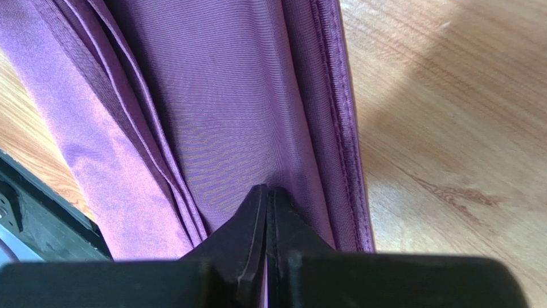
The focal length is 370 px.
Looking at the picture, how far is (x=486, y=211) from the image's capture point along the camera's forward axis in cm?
11.2

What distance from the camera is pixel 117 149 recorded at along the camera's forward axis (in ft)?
0.58

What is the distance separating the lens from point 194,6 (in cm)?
11.9

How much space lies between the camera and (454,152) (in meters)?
0.11

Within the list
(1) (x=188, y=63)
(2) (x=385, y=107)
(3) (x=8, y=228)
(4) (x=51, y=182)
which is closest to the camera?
(2) (x=385, y=107)

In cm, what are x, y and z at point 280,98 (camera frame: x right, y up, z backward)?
(0.2, 1.8, -11.7)

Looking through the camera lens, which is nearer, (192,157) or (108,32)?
(108,32)

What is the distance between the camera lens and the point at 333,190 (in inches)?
5.10

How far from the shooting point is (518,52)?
3.37 inches

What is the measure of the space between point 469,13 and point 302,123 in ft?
0.18

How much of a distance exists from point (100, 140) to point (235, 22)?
10.5cm

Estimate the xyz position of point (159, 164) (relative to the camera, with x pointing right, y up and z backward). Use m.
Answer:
(-0.052, -0.005, -0.167)

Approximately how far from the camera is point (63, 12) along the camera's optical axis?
141mm

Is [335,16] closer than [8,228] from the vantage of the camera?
Yes

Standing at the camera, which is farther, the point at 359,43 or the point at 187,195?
the point at 187,195

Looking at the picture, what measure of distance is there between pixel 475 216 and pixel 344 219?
1.67 inches

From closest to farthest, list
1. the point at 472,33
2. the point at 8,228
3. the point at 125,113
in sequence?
1. the point at 472,33
2. the point at 125,113
3. the point at 8,228

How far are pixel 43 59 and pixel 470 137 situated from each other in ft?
0.57

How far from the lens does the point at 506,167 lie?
0.335 feet

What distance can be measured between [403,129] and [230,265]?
0.07 meters

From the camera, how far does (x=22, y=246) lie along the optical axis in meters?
0.40

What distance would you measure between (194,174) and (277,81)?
0.07 metres

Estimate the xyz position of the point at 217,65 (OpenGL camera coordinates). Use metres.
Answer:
(-0.019, 0.031, -0.128)
